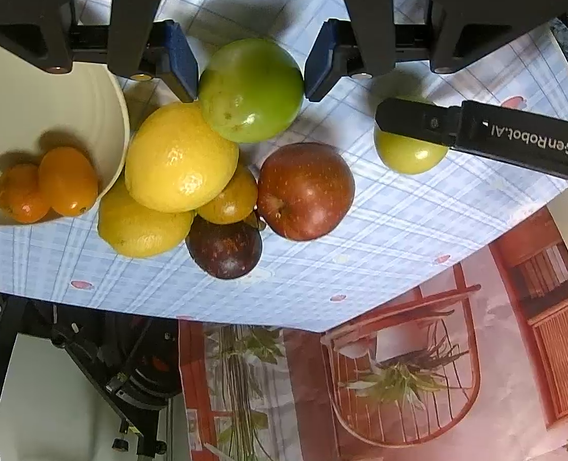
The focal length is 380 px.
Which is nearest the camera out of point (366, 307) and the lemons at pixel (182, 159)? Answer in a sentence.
The closer one is the lemons at pixel (182, 159).
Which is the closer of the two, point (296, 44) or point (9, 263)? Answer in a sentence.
Point (296, 44) sits closer.
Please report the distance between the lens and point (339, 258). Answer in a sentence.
Point (339, 258) sits about 432mm away.
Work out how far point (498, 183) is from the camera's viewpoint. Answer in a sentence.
That's 356mm.
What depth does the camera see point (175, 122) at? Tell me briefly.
173mm, roughly.
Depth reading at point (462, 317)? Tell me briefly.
Somewhere near 918mm.
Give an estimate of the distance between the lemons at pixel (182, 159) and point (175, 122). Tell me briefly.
Somewhere around 18mm.
